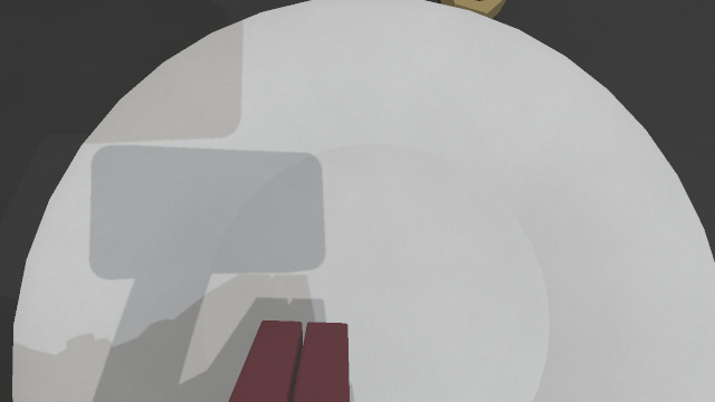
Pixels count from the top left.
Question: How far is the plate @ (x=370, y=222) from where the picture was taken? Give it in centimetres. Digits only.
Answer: 12.2

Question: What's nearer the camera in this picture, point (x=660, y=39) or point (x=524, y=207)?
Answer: point (x=524, y=207)

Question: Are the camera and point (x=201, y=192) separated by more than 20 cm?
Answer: no

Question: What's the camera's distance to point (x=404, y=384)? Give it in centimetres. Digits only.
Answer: 11.3

